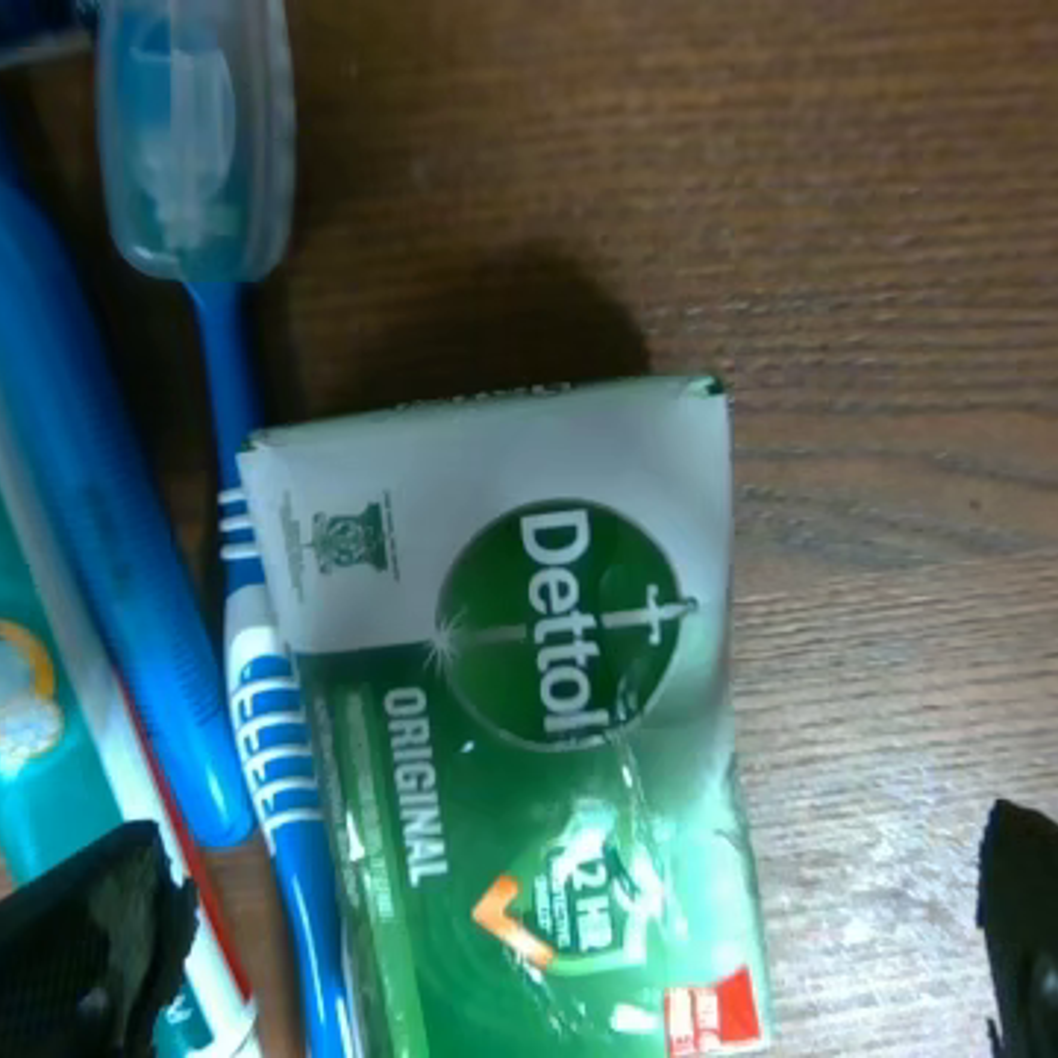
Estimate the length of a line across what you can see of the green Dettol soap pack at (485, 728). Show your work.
Real size ≈ 4.7 cm
Endpoints: (319, 740), (730, 712)
Size in pixels = √((730 - 319)² + (740 - 712)²) = 412 px
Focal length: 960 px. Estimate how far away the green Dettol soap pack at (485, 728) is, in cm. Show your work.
Distance = focal length · real size / size in pixels = 960 · 4.7 / 412 = 11.0 cm
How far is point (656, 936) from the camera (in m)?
0.112
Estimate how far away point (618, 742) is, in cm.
10.7
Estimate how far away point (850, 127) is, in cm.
13.0
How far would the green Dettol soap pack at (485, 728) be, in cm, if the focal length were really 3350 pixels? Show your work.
Distance = focal length · real size / size in pixels = 3350 · 4.7 / 412 = 38.2 cm
